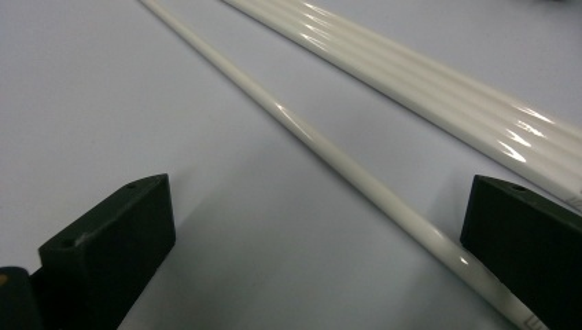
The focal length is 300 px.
<question>Using depth, how far is the single chopstick @ [321, 147] from the bundled chopsticks @ [439, 92]? In millimetres, please. Roughly is fine. Tell me briefly.</question>
<answer>The estimated distance from the bundled chopsticks @ [439, 92] to the single chopstick @ [321, 147] is 53 mm.</answer>
<question>how far between the surface at [232, 151] and the surface at [286, 171]
In millimetres, please. Roughly is fine. Tell me briefly.</question>
<answer>As the crow flies, the surface at [232, 151] to the surface at [286, 171] is 22 mm.</answer>
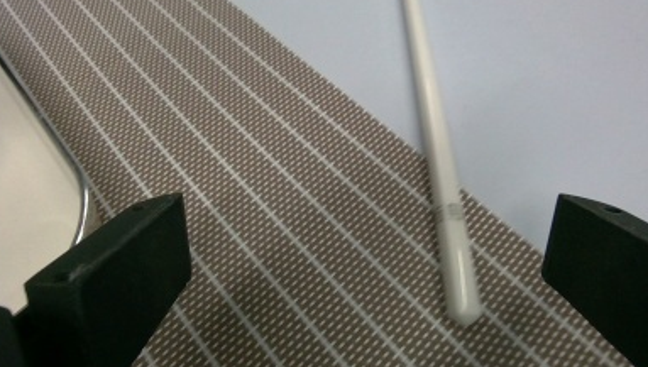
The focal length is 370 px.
<question>Using depth, how far is the surface at [141, 183] from the chopstick @ [439, 166]? In millimetres, please. Roughly is fine. Tell me briefly.</question>
<answer>The estimated distance from the chopstick @ [439, 166] to the surface at [141, 183] is 101 mm.</answer>
<question>how far between the placemat @ [254, 188] and the surface at [454, 107]
In millimetres, please. Roughly is fine. Tell me briefly.</question>
<answer>As the crow flies, the placemat @ [254, 188] to the surface at [454, 107] is 78 mm.</answer>
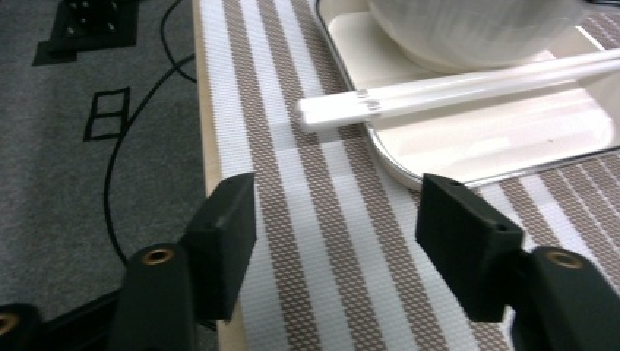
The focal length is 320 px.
<question>Using depth, how far is the surface at [106, 244] from the bowl @ [470, 29]? In millimetres, please. Roughly is fine. Tell me briefly.</question>
<answer>The estimated distance from the bowl @ [470, 29] to the surface at [106, 244] is 921 mm.</answer>
<question>how far between the surface at [120, 38] and the tray @ [499, 139]
In millimetres, please. Roughly is fine. Tell me briefly.</question>
<answer>As the crow flies, the surface at [120, 38] to the tray @ [499, 139] is 1385 mm.</answer>
